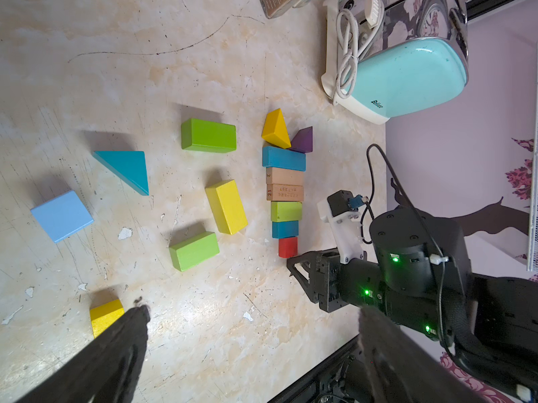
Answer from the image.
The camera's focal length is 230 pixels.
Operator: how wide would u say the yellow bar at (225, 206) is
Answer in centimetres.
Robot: approx. 3.9 cm
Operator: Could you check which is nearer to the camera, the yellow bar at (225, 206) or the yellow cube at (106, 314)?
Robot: the yellow cube
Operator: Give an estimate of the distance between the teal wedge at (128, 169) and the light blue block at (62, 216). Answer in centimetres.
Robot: approx. 6.1 cm
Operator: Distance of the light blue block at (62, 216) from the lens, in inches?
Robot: approx. 7.0 in
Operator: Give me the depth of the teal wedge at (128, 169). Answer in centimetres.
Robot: approx. 20.9 cm
